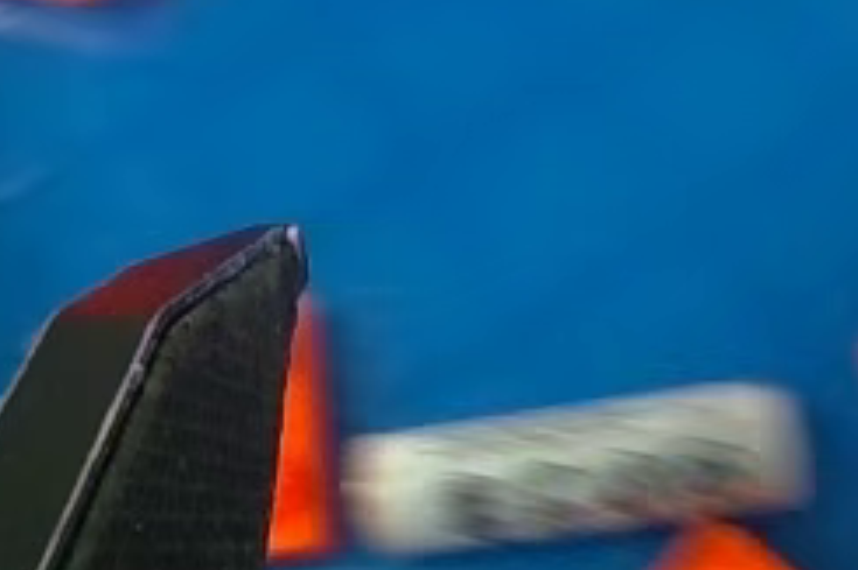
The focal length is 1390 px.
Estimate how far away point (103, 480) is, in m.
0.066
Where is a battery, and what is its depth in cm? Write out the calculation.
Pixel: (572, 463)
Edge pixels: (346, 504), (810, 438)
Size in pixels = sqrt((810 - 346)^2 + (504 - 438)^2) = 469 px
Physical size ≈ 5.0 cm
Distance = focal length * physical size / size in pixels = 1390 * 5.0 / 469 = 14.8 cm
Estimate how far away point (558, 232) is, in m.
0.164
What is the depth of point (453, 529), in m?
0.141
